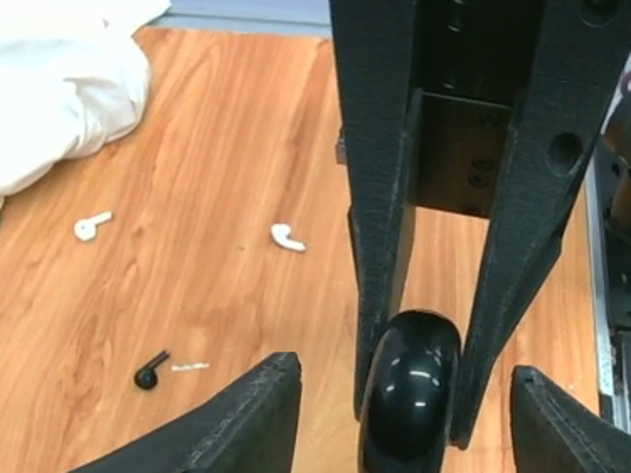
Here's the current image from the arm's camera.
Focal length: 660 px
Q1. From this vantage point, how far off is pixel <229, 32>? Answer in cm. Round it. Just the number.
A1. 71

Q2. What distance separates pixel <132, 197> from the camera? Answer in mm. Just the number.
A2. 587

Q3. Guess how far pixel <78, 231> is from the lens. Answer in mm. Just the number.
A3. 564

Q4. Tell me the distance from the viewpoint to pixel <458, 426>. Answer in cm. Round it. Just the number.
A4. 16

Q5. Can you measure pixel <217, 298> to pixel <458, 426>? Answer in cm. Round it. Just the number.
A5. 37

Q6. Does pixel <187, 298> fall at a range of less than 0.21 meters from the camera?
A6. no

